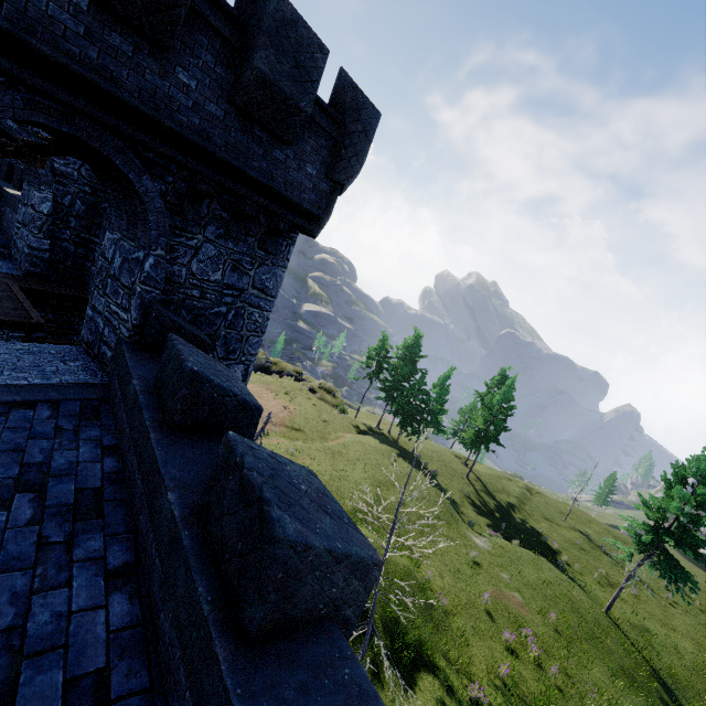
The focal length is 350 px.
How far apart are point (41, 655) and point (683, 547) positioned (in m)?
31.7

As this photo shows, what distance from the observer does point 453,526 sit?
2688cm

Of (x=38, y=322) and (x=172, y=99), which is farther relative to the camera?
(x=38, y=322)

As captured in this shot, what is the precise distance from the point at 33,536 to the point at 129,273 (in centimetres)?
491

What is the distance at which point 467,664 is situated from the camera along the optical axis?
51.7 ft

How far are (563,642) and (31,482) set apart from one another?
26.5m

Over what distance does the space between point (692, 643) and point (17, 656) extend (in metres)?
42.6

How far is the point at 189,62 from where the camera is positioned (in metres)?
5.57

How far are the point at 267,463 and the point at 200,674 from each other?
1476 millimetres

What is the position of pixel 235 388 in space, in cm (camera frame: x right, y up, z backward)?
(-168, -51, -505)

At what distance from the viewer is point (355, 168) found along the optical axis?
845 centimetres

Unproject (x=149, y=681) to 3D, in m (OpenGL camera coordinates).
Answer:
(-1.70, -2.74, -2.95)

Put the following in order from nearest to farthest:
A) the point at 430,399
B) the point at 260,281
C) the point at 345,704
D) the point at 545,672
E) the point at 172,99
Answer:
1. the point at 345,704
2. the point at 172,99
3. the point at 260,281
4. the point at 545,672
5. the point at 430,399

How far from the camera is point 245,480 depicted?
2.82 m

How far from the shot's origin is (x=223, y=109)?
245 inches

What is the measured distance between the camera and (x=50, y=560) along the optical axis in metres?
3.56

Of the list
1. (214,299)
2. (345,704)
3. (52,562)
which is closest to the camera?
(345,704)

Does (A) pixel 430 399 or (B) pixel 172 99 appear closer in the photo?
(B) pixel 172 99

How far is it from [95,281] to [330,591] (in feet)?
27.4

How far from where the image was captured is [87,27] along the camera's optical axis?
4613mm

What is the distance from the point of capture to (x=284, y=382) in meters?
49.6

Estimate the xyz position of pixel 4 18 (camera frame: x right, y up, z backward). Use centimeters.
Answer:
(-404, 389, -410)

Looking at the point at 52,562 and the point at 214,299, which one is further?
the point at 214,299
